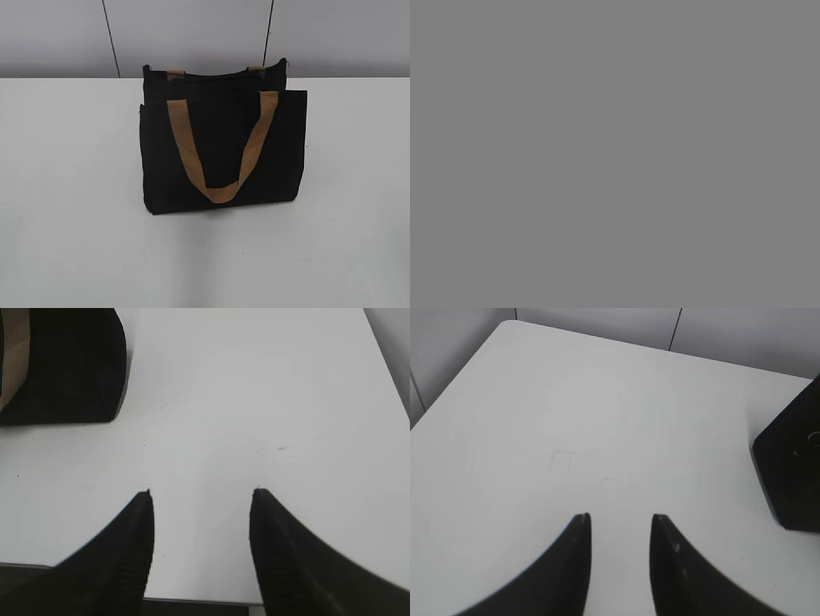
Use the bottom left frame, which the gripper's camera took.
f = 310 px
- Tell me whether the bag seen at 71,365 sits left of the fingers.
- yes
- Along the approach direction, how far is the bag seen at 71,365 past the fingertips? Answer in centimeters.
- about 24.5cm
